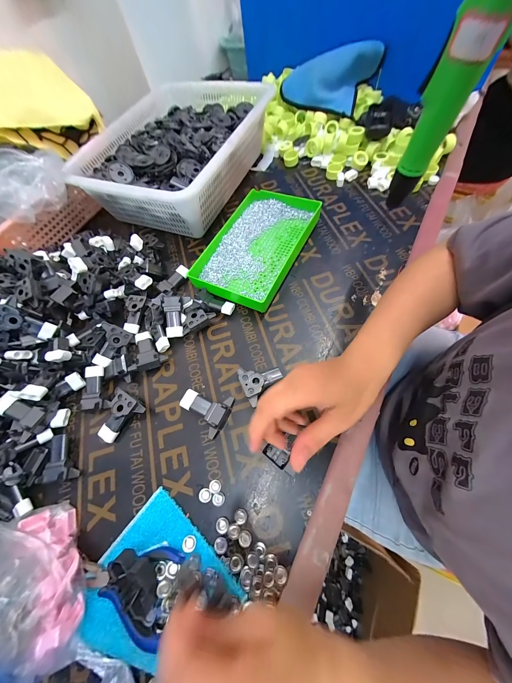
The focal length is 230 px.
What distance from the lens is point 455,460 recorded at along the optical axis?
0.660 feet

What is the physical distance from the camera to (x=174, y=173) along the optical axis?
0.46 m

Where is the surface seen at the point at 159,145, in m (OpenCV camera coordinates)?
(-0.198, -0.400, 0.479)

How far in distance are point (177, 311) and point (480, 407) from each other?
377 mm

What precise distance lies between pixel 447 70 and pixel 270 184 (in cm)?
38.0

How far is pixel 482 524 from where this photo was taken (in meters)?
0.17

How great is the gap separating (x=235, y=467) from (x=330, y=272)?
0.34m

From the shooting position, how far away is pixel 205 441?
1.023ft

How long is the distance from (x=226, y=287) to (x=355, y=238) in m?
0.26

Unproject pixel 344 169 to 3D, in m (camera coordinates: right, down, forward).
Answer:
(0.197, -0.384, 0.523)

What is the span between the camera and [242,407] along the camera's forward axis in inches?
12.74

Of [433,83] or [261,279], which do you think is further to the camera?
[261,279]

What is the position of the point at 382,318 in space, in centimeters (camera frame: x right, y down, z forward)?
(15.1, -2.7, 28.0)

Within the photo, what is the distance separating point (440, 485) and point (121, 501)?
353 mm

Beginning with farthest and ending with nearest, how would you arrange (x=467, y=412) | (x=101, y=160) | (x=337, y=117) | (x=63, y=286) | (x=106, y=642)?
(x=337, y=117) > (x=101, y=160) > (x=63, y=286) > (x=106, y=642) > (x=467, y=412)

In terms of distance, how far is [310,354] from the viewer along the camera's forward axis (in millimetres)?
347

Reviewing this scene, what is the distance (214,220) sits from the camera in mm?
499

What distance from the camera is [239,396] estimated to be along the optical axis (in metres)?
0.33

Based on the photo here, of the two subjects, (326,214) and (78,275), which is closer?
(78,275)

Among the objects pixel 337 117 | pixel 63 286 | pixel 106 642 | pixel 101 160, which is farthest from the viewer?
pixel 337 117

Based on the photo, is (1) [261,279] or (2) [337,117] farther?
(2) [337,117]

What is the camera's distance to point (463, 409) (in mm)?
214

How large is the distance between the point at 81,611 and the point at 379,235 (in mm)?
652
